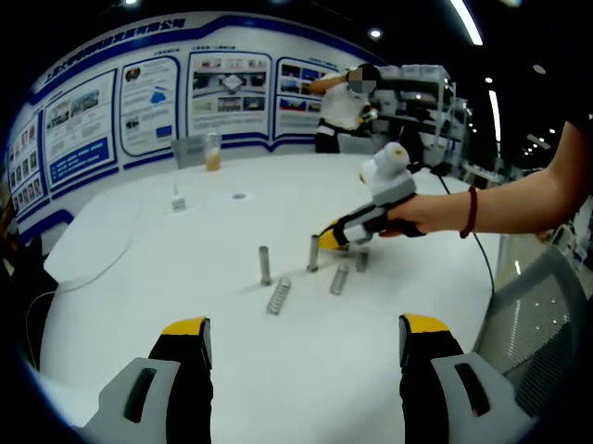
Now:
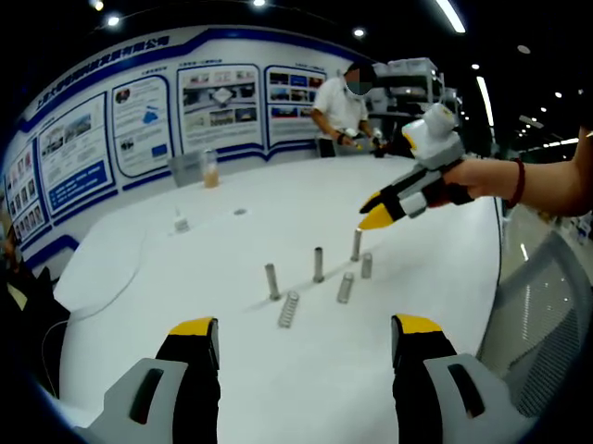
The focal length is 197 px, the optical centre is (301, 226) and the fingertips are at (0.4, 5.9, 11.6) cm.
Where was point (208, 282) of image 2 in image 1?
[199, 263]
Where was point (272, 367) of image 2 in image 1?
[259, 355]
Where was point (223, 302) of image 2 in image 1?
[213, 284]
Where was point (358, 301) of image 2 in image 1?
[352, 293]
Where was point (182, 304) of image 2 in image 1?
[171, 284]
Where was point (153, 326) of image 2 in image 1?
[141, 303]
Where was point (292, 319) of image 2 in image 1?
[281, 306]
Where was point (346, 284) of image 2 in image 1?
[341, 276]
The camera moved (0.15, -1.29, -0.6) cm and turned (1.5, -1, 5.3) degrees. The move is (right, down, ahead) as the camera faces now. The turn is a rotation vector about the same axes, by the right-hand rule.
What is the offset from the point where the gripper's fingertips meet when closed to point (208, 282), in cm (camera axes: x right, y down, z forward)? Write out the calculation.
In image 1: (199, 263)
Lens distortion: too large to triangulate
Depth: about 29.0 cm
Right of the camera: about -15.4 cm
Down from the camera: about 9.3 cm
Offset = (right, down, depth) - fingertips = (-15.4, 9.3, 29.0) - (0.4, 5.9, 11.6) = (-15.8, 3.4, 17.4) cm
If I closed now, would that point be between the fingertips? no
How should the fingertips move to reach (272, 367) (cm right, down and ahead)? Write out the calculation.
In image 1: (259, 355)
Lens distortion: too large to triangulate
Depth: about 17.0 cm
Right of the camera: about -3.1 cm
Down from the camera: about 15.2 cm
Offset = (right, down, depth) - fingertips = (-3.1, 15.2, 17.0) - (0.4, 5.9, 11.6) = (-3.5, 9.3, 5.4) cm
If I closed now, would that point be between the fingertips? no
